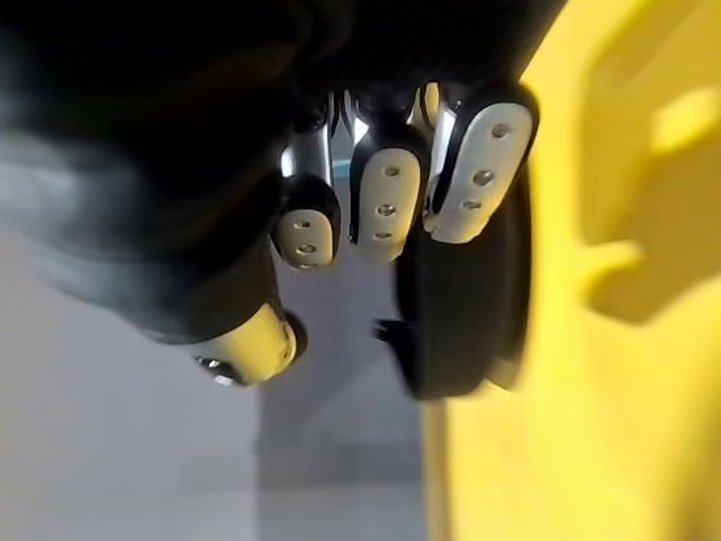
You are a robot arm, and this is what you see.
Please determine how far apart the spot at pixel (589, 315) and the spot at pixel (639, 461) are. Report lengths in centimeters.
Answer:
6.8 centimeters
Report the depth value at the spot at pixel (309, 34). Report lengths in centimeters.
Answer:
5.5 centimeters
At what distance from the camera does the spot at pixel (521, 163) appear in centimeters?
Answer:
9.2 centimeters
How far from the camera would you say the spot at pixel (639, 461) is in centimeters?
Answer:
17.1 centimeters
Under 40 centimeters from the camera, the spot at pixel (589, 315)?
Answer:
Yes
